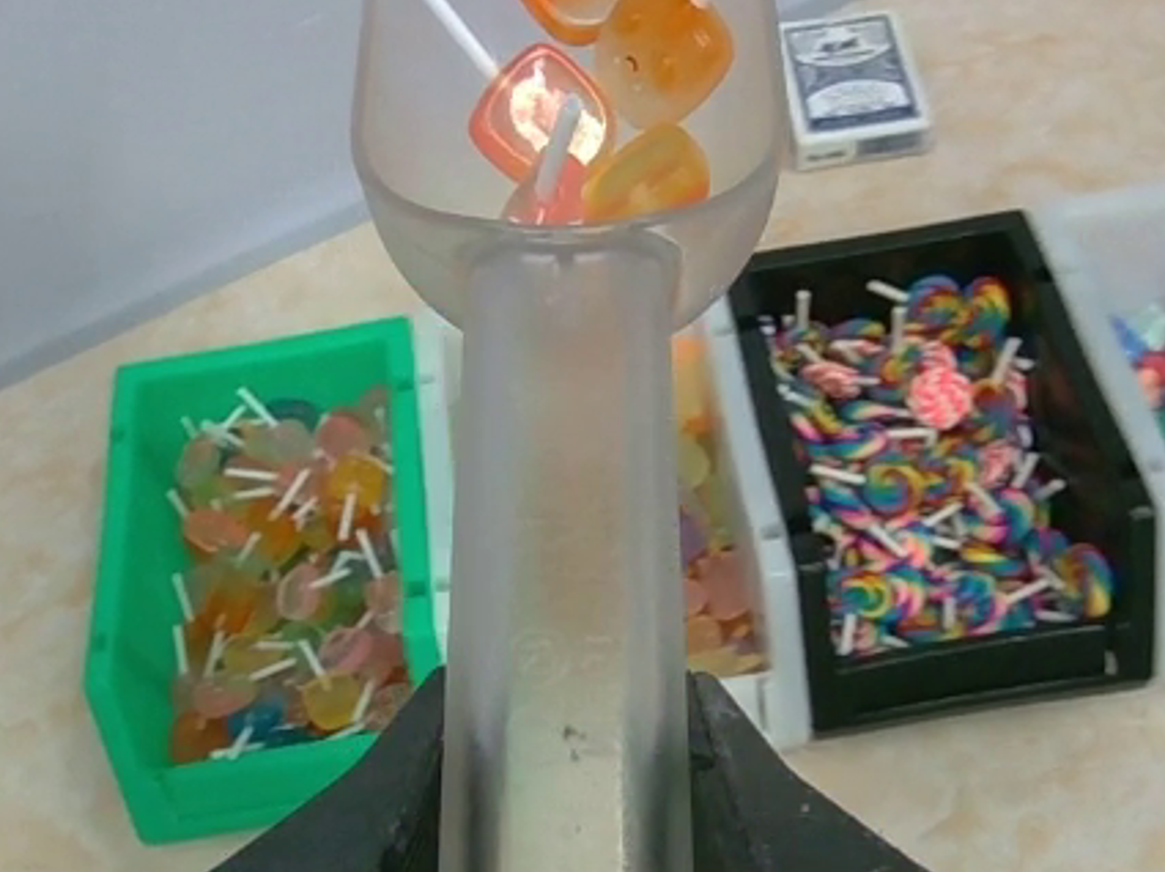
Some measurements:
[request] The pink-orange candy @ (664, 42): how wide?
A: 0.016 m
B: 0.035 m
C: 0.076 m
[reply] A
